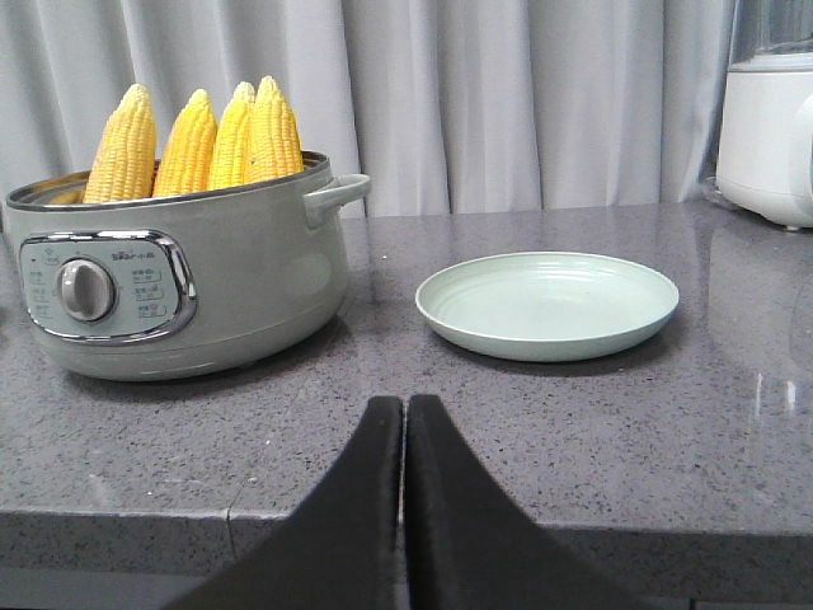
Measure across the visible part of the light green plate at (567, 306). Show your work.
Actual span ≈ 18.7 cm
Edges: (418, 306), (675, 306)
Apparent span = 675 − 418 = 257 px
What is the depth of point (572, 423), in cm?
36.3
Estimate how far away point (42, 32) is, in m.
0.88
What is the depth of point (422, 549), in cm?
8.0
